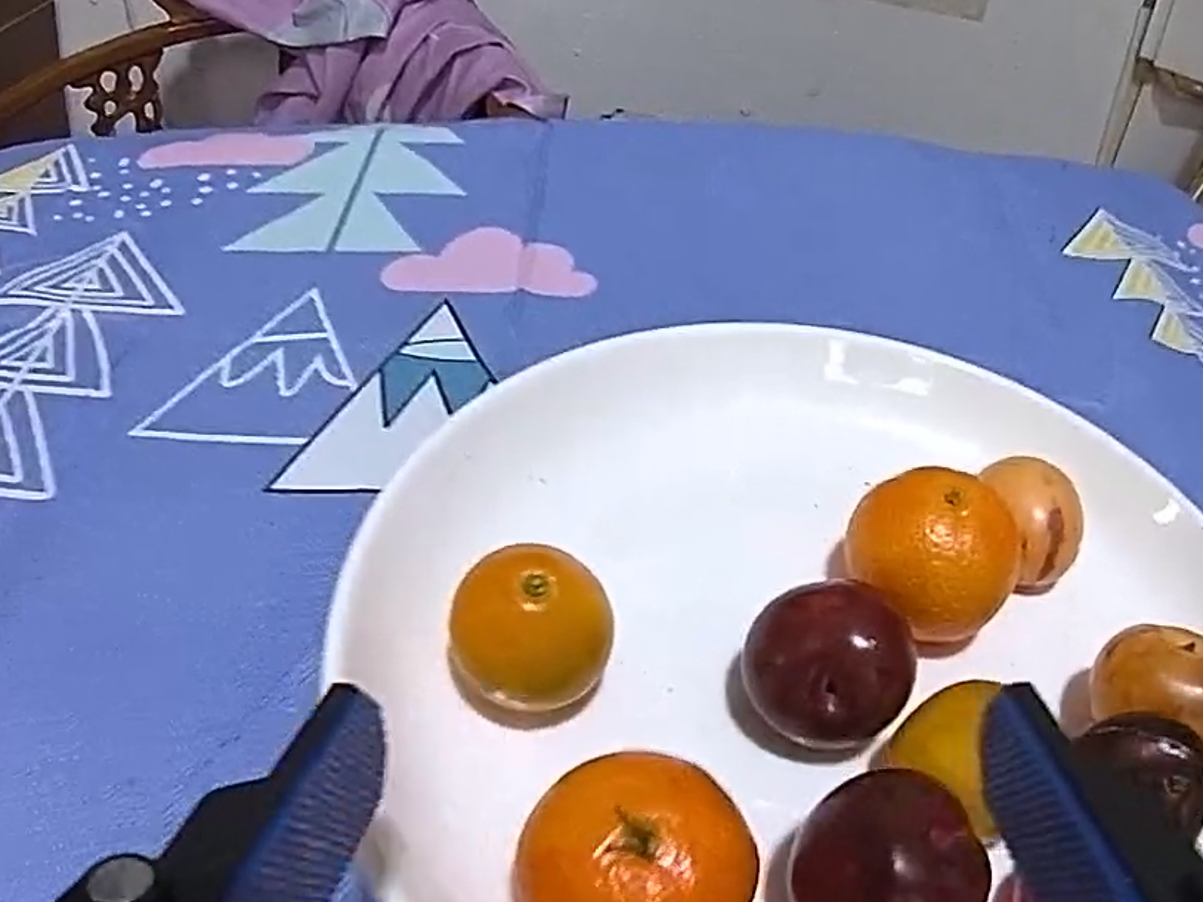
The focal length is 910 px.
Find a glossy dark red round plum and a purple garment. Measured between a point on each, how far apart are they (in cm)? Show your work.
Glossy dark red round plum: pixel (828, 652), depth ≈ 19.6 cm
Purple garment: pixel (377, 31), depth ≈ 83.7 cm
Difference across the image ≈ 60.2 cm
Depth difference = 83.7 - 19.6 = 64.1 cm
Total distance = √(difference across the image² + depth difference²) = √(60.2² + 64.1²) = 87.9 cm
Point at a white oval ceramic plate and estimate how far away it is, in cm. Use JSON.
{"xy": [705, 466], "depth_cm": 27.9}
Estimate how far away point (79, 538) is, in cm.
23.3
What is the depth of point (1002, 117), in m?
1.33
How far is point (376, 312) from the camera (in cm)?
33.2
